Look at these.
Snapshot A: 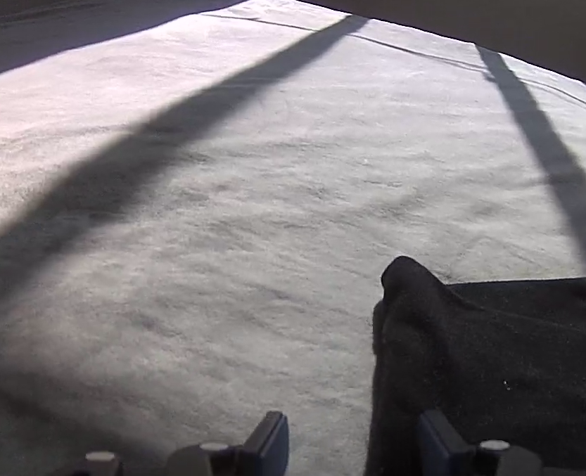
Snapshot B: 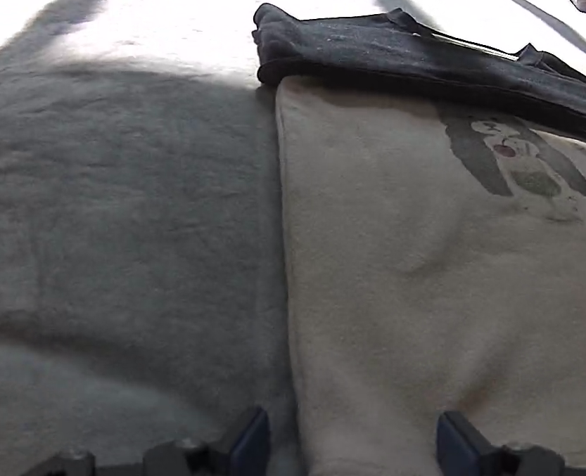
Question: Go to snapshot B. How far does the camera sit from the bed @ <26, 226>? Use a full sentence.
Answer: The distance between the camera and the bed @ <26, 226> comes out to 20.8 cm.

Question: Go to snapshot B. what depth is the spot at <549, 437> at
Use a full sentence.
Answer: The z-distance from the camera to the spot at <549, 437> is 15.4 cm.

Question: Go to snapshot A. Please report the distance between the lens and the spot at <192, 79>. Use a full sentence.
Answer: The range from the camera to the spot at <192, 79> is 55.4 cm.

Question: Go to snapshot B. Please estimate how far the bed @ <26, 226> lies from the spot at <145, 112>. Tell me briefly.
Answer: The bed @ <26, 226> and the spot at <145, 112> are 11.1 cm apart.

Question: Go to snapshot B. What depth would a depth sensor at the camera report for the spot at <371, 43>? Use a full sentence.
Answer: The distance between the lens and the spot at <371, 43> is 40.2 cm.

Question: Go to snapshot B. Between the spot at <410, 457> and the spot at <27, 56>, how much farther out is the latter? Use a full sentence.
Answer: Taking the spot at <410, 457> as the reference, the spot at <27, 56> is farther away by 21.7 cm.

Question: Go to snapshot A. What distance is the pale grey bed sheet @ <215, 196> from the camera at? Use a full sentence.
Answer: The camera sees the pale grey bed sheet @ <215, 196> at a depth of 32.4 cm.

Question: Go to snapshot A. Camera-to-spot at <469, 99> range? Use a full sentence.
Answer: The spot at <469, 99> lies at roughly 68.6 cm from the camera.

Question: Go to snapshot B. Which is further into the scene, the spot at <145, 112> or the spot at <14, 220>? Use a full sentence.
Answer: Out of the spot at <145, 112> and the spot at <14, 220>, the one further from the camera is the spot at <145, 112>.

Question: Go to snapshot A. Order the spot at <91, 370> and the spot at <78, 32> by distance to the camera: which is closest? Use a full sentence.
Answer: Between the spot at <91, 370> and the spot at <78, 32>, the one more in the foreground is the spot at <91, 370>.

